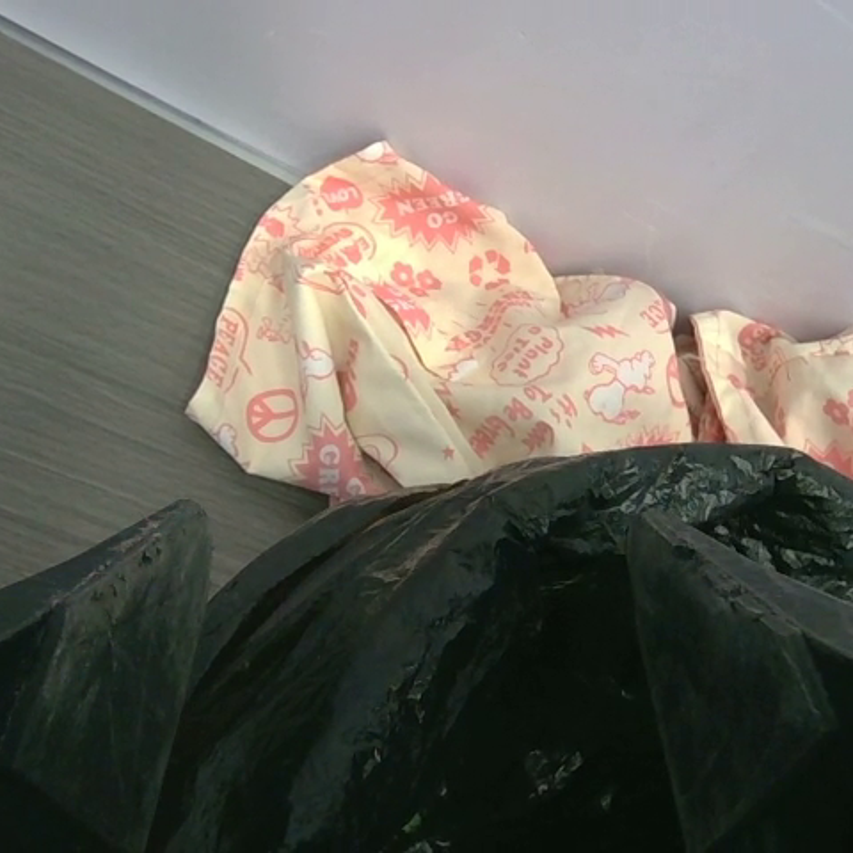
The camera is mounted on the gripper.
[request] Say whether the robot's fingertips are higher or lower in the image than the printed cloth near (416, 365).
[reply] lower
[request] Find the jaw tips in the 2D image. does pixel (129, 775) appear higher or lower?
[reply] lower
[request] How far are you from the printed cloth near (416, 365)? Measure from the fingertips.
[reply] 24.1 centimetres
